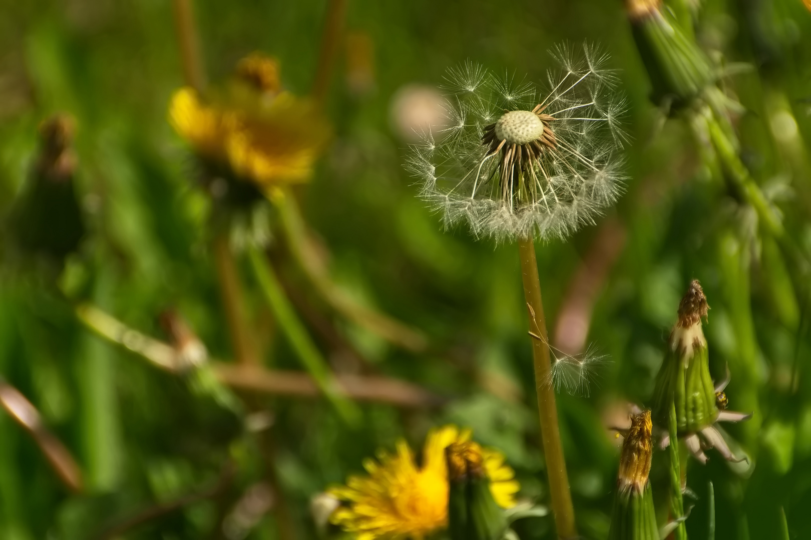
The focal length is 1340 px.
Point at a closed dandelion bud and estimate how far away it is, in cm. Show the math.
Location: (692, 383)
Endpoints: (690, 284), (702, 461)
Apparent size = √((702 - 690)² + (461 - 284)²) = 177 px
Real size ≈ 3.4 cm
Distance from the camera = focal length · real size / apparent size = 1340 · 3.4 / 177 = 25.7 cm
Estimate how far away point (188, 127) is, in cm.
35.8
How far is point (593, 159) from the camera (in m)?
0.274
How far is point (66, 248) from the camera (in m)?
0.361
